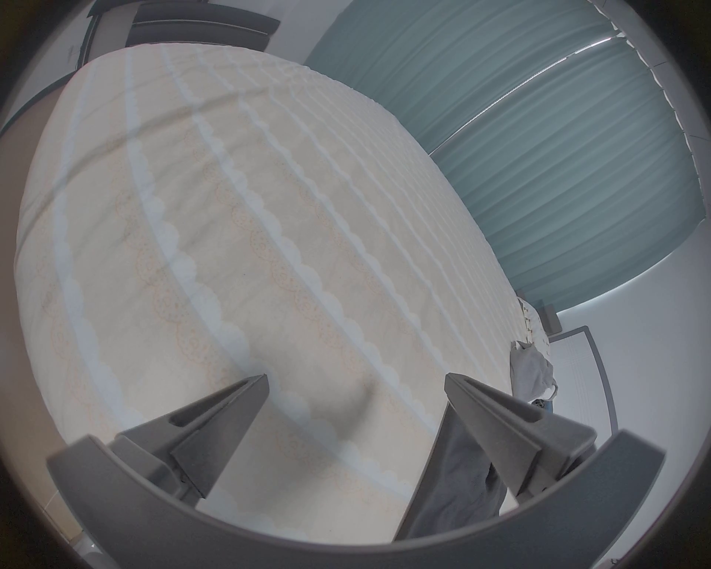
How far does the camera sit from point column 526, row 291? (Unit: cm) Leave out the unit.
129.4
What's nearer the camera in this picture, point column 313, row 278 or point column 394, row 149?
point column 313, row 278
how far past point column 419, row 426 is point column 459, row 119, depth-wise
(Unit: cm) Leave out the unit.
81.5
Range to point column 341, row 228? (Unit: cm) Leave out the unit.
20.2
